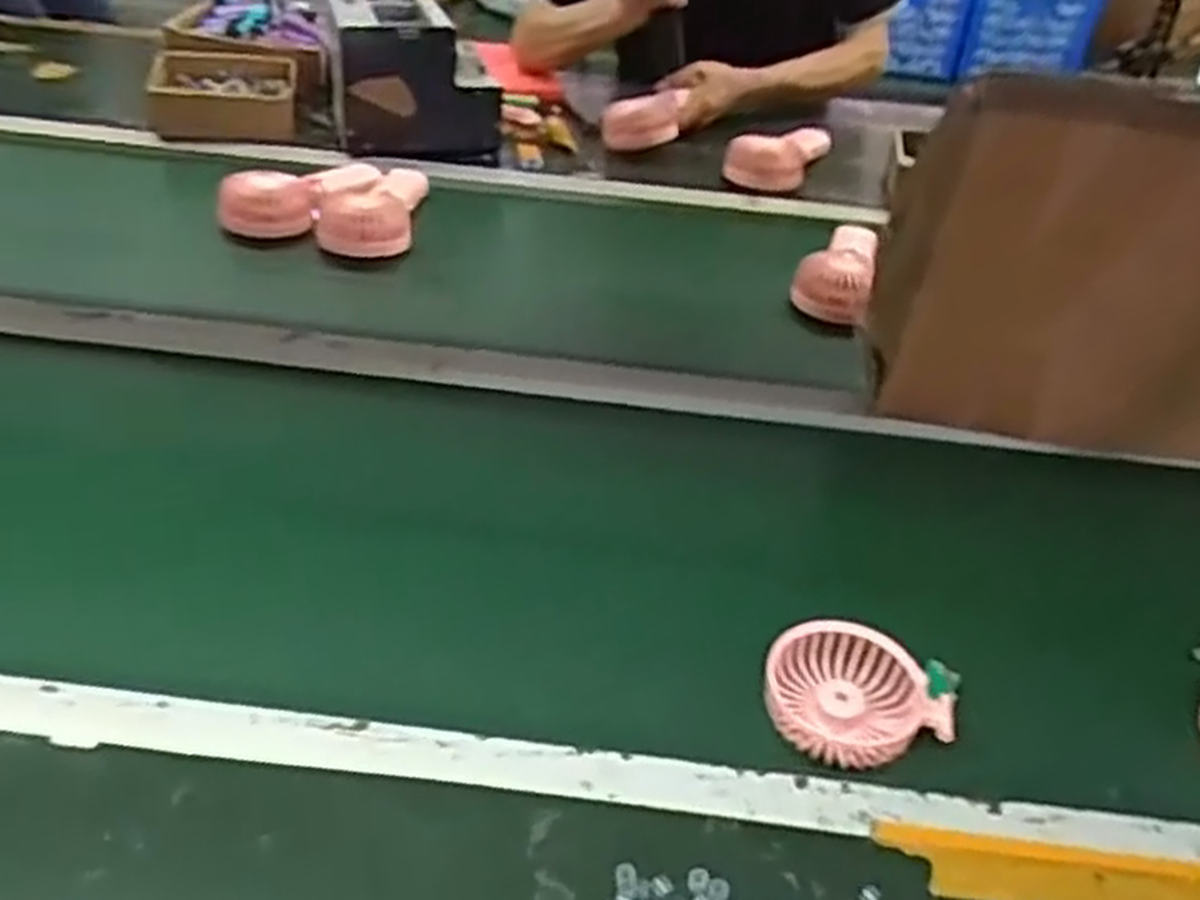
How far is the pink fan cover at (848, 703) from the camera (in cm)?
63.4
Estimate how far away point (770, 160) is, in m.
1.173
